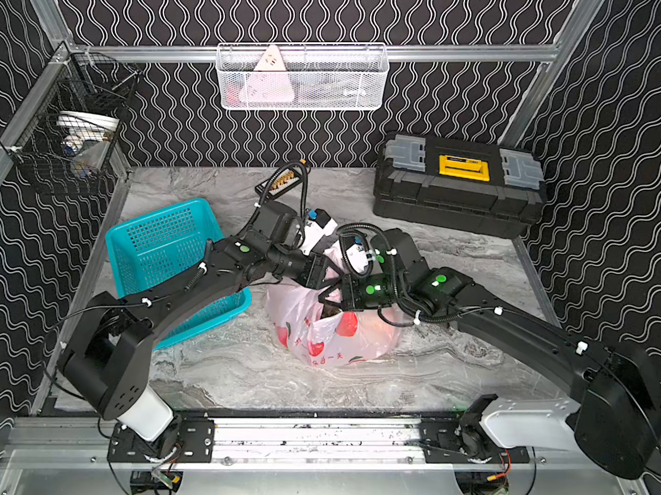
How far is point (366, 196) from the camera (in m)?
1.157
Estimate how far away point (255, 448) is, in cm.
76.0
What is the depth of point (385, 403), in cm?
80.7
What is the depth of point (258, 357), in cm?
86.5
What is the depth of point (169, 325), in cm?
49.8
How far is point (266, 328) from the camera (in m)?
0.909
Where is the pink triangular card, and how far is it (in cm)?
(257, 87), 88.9 cm
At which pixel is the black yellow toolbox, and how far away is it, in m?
(507, 183), 0.955 m
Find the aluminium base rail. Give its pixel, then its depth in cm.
(269, 442), 76.9 cm
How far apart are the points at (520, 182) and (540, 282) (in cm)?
29.1
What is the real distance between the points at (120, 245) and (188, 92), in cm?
44.7
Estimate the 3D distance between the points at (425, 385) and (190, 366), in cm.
51.1
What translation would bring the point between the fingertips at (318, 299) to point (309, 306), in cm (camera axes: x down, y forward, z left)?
2.0, 2.2, 1.5
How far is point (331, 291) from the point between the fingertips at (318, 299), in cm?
3.9
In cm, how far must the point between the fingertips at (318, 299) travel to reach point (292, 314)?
7.3
